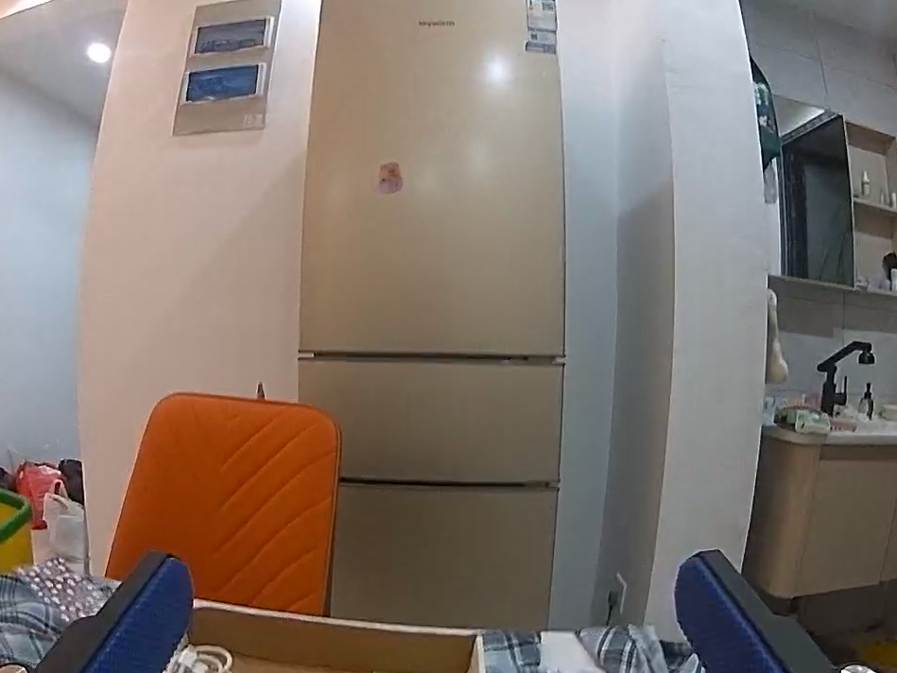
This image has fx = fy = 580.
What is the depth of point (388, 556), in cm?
112.8
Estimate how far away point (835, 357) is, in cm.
141.1
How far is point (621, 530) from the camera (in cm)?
143.7
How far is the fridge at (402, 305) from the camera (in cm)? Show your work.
True span ≈ 50.7 cm
Edges: (300, 303), (563, 310)
Span in the image = √((563 - 300)² + (310 - 303)²) = 263 px
Distance from the camera = focal length × true span / span in the image = 580 × 50.7 / 263 = 111.8 cm
